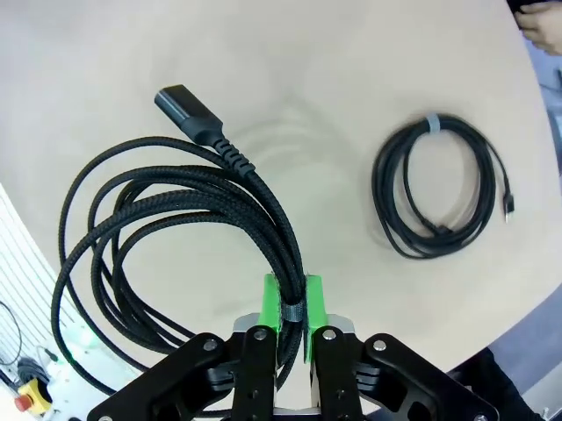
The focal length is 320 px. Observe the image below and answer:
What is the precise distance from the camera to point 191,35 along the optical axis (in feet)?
0.772

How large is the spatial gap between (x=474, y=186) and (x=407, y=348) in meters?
0.270

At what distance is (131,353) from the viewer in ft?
1.107

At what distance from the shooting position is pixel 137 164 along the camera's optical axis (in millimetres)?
268

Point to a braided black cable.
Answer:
[189,210]

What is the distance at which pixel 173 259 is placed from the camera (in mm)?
300

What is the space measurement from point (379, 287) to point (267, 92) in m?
0.226

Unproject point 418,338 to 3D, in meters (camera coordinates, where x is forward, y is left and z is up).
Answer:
(0.355, -0.173, -0.155)

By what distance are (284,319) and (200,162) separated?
0.176 m

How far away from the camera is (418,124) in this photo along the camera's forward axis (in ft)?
0.862

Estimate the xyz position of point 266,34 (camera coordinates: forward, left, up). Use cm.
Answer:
(24.0, 1.3, 15.5)

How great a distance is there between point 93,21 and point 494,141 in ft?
1.384

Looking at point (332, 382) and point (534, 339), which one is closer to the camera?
point (332, 382)

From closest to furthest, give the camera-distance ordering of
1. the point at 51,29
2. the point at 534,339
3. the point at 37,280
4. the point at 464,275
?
1. the point at 51,29
2. the point at 464,275
3. the point at 37,280
4. the point at 534,339

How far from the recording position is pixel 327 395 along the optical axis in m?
0.076

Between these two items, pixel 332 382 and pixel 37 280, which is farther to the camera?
pixel 37 280

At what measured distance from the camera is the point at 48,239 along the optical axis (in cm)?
28.5

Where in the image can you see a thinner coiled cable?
(436, 189)

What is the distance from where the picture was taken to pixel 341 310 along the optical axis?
0.331 meters
